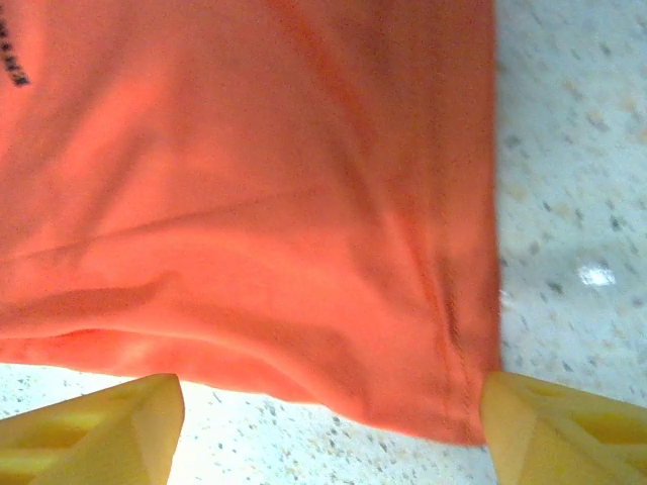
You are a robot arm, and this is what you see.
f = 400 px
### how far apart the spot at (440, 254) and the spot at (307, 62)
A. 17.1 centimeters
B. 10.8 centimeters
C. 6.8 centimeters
C

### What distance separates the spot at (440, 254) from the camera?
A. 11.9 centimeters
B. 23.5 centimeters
A

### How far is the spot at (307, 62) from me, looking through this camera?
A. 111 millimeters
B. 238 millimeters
A

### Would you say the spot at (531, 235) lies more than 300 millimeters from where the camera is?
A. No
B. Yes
A

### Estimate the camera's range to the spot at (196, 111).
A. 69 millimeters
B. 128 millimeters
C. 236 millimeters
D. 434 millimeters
B

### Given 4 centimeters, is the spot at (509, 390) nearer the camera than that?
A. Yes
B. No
B

